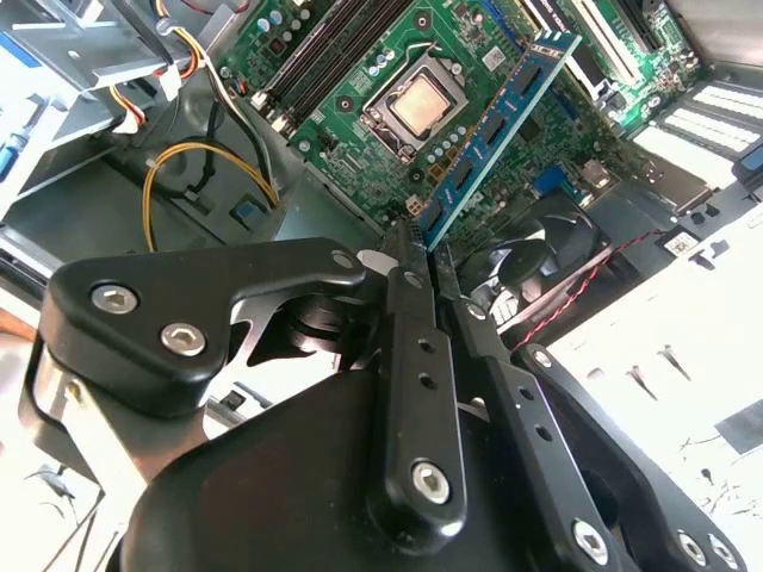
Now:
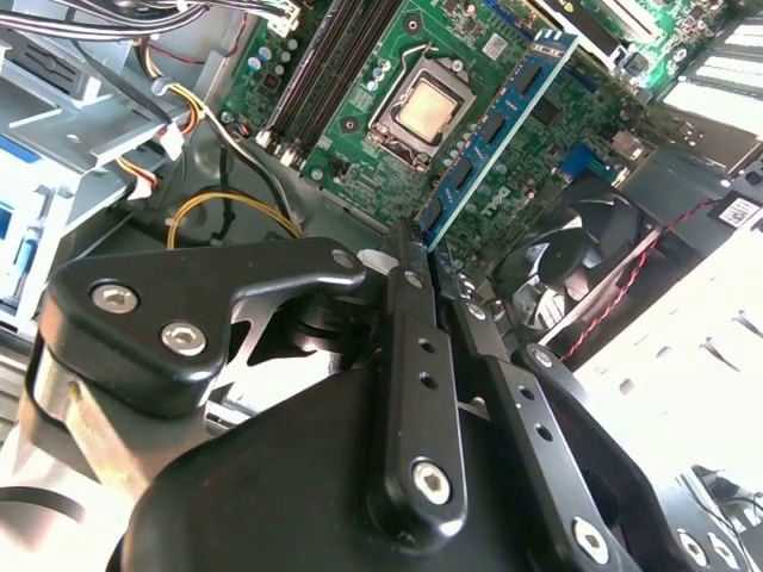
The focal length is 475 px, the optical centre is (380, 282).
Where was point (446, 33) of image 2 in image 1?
[451, 37]
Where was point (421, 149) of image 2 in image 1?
[408, 141]
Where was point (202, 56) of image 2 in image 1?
[211, 7]
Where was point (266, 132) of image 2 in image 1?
[263, 94]
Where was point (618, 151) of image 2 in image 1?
[586, 178]
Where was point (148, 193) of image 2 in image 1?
[134, 130]
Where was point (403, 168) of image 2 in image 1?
[388, 156]
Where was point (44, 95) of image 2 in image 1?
[49, 7]
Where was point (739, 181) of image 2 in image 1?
[685, 219]
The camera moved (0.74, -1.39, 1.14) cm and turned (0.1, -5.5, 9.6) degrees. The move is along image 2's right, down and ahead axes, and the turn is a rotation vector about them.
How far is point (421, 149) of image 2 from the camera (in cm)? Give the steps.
Same point in image 1: (408, 141)
Lens distortion: small
With the camera's turn undone = (408, 141) rotated by (-0.1, 5.5, -9.6) degrees = (430, 134)
Parallax in y = 134 - 149 = -15 px
Pixels from centre = 134 - 282 = -148 px
Depth = (focal length * move down - pixels from centre * move ahead) / parallax = (475 * (-1.39) - (-148) * 1.14) / (-15) = (-660.25 - (-168.72)) / (-15) = -491.53 / (-15) = 32.8 cm
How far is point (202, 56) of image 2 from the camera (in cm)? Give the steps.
Same point in image 1: (211, 7)
Lens distortion: small
With the camera's turn undone = (211, 7) rotated by (-0.1, 5.5, -9.6) degrees = (219, 44)
Parallax in x = 219 - 202 = 17 px
Pixels from centre = 219 - 380 = -161 px
Depth = (focal length * move right - pixels from centre * move ahead) / parallax = (475 * 0.74 - (-161) * 1.14) / 17 = (351.5 - (-183.54)) / 17 = 535.04 / 17 = 31.5 cm
